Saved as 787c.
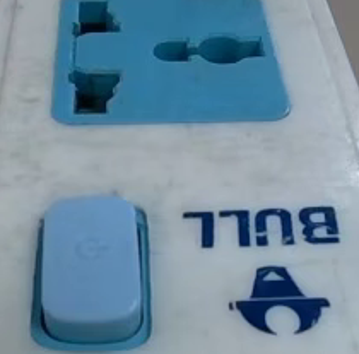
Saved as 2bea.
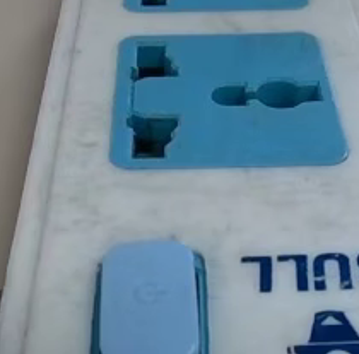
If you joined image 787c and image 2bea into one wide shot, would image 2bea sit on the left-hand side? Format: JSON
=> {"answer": "yes"}
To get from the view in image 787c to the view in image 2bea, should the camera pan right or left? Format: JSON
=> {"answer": "left"}
